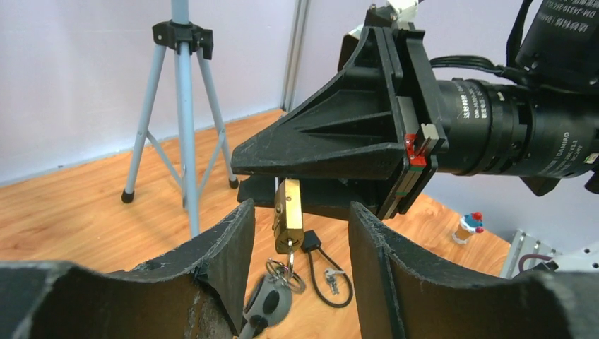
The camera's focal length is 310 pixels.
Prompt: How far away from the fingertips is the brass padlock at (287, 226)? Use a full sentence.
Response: Right now, the brass padlock at (287, 226) is 2.1 cm from the gripper tips.

